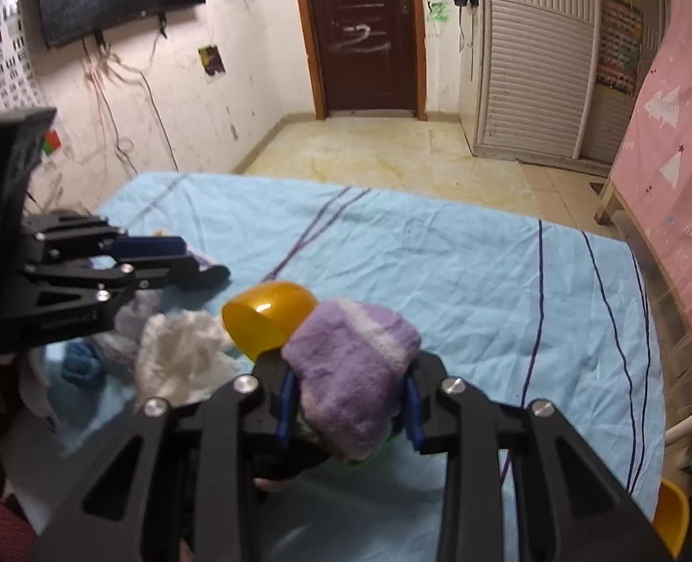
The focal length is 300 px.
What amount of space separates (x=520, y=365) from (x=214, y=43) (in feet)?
6.466

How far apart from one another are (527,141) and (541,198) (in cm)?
44.2

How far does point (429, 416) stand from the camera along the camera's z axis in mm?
77

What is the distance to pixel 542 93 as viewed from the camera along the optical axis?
1234 millimetres

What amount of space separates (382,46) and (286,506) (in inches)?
97.50

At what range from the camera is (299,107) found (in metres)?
2.244

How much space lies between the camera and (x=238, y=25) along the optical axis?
1363 millimetres

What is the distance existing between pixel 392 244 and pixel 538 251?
0.348ft

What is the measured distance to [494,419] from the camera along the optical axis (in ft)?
0.221

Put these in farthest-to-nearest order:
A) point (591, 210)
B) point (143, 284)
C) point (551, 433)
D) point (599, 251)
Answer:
1. point (591, 210)
2. point (599, 251)
3. point (143, 284)
4. point (551, 433)

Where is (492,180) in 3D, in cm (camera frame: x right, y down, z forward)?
(83.5, -55.7, 150.8)

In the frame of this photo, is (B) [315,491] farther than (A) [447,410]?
Yes

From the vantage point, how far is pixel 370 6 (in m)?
1.503

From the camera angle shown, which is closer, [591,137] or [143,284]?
[143,284]

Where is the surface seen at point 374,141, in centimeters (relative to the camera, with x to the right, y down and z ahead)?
(19.7, -95.1, 191.7)

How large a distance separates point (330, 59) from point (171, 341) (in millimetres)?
2490

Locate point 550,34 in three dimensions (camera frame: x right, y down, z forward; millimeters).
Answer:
(1120, -1308, 932)

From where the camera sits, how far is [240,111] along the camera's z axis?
1.680 metres

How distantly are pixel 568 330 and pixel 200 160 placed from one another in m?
1.702

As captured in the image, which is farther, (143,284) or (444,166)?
(444,166)

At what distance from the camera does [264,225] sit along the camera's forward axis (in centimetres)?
23.2

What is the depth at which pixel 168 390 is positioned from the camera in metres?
0.119

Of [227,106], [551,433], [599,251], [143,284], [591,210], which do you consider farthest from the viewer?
[227,106]
